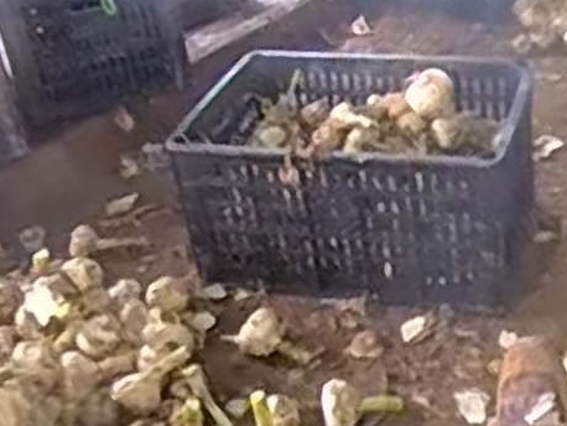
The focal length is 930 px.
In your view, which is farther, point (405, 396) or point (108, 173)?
point (108, 173)

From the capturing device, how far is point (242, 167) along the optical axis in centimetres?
123.6

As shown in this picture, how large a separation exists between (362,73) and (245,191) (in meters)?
0.32

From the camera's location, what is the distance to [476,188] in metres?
1.15

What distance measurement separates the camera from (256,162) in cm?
122.5

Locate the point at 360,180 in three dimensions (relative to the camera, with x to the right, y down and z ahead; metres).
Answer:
(0.100, -0.042, 1.198)

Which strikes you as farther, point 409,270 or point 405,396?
point 409,270

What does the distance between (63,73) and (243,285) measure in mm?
634

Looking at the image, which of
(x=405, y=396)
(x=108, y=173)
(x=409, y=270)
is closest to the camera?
(x=405, y=396)

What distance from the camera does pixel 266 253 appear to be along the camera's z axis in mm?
1307

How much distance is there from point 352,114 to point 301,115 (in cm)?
12.5

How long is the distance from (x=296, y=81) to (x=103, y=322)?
1.712 ft

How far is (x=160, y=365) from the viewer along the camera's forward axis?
1104mm

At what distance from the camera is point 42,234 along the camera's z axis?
4.858ft

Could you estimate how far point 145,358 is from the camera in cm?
112.4

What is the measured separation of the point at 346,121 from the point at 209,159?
0.691ft

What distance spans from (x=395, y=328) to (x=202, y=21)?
1.07m

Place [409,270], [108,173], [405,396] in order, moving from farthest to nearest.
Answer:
[108,173], [409,270], [405,396]

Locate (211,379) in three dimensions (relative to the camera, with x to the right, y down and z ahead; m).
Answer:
(-0.089, 0.207, 1.187)

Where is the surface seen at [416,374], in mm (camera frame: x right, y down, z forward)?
(163, 196, 1135)

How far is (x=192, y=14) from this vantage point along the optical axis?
2037 millimetres

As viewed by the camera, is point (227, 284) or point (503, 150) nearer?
point (503, 150)

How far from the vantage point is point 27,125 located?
180.3 cm
